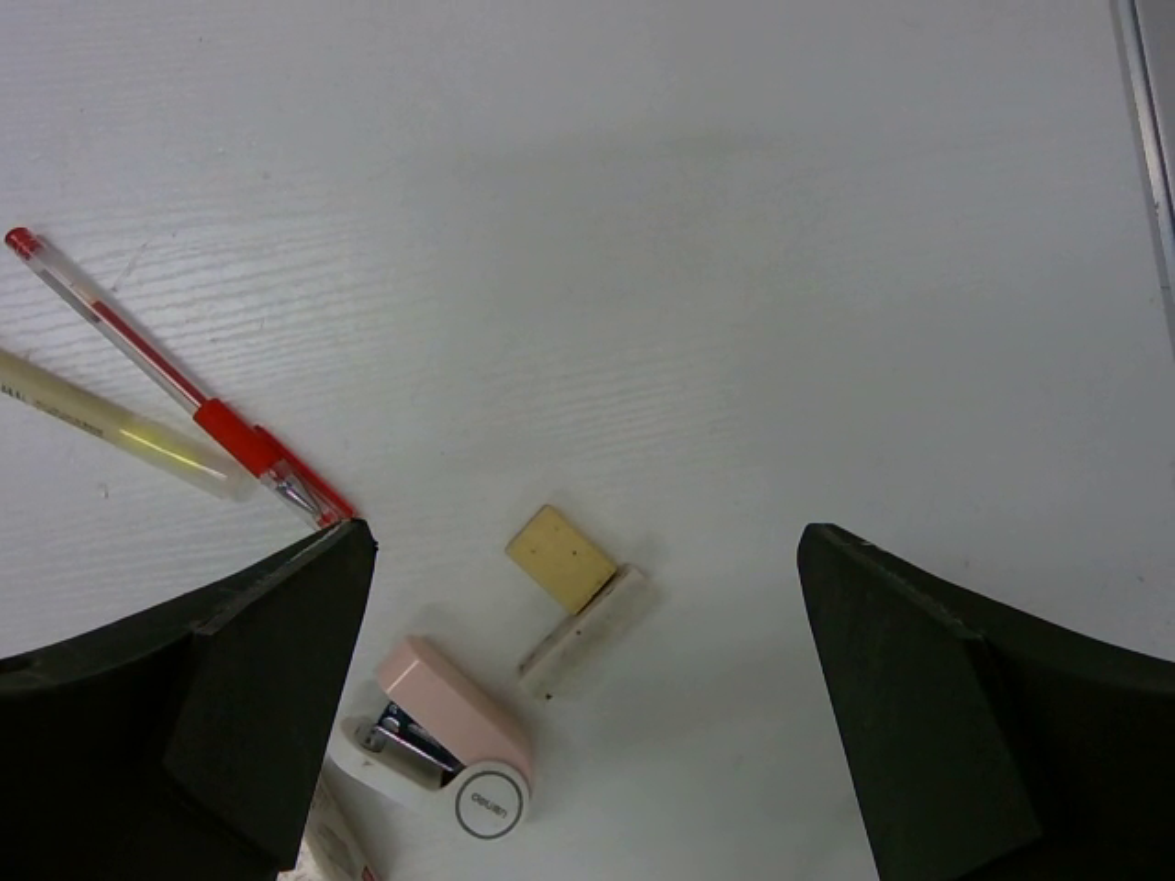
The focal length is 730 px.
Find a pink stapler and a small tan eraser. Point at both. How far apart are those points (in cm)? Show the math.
Pink stapler: at (443, 751), depth ≈ 22.5 cm
Small tan eraser: at (553, 551), depth ≈ 24.0 cm
Gap in the image plane ≈ 7.0 cm
Depth gap = 24.0 − 22.5 = 1.5 cm
Distance = √(gap in the image plane² + depth gap²) = √(7.0² + 1.5²) = 7.2 cm
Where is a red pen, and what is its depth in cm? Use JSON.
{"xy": [250, 445], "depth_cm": 23.4}
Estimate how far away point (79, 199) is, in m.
0.24
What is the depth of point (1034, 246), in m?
0.27
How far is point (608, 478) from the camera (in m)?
0.25
